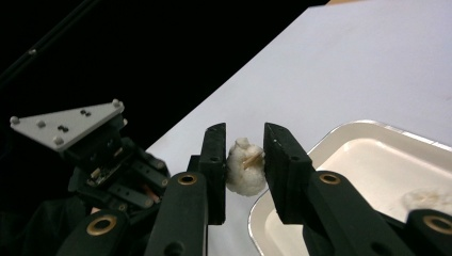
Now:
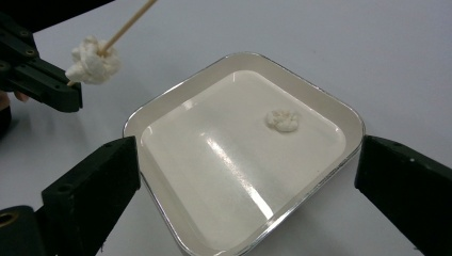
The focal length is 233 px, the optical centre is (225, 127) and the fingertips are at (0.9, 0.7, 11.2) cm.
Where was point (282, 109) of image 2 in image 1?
[424, 189]
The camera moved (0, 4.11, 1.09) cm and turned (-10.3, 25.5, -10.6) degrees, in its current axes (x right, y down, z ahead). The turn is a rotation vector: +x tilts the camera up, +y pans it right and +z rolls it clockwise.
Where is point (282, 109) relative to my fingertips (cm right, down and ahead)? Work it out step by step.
Match in image 1: (424, 189)
Lens distortion: small
Without the rotation = (424, 189) rotated by (10.3, -25.5, 10.6) degrees = (277, 156)
Disparity in y = 156 - 109 = 47 px
Pixels from centre = 156 - 127 = 29 px
Depth = (focal length · move down - pixels from centre · move ahead) / disparity = (233 · 4.11 - 29 · 1.09) / 47 = (957.63 - 31.61) / 47 = 926.02 / 47 = 19.7 cm
Right of the camera = (x - centre x) · depth / focal length = (282 - 225) · 19.7 / 233 = 4.8 cm
Down from the camera = (y - centre y) · depth / focal length = (109 - 127) · 19.7 / 233 = -1.5 cm
Offset = (right, down, depth) - fingertips = (4.8, -1.5, 19.7) - (0.9, 0.7, 11.2) = (3.9, -2.2, 8.5) cm
Is that point where the fingertips would close? no
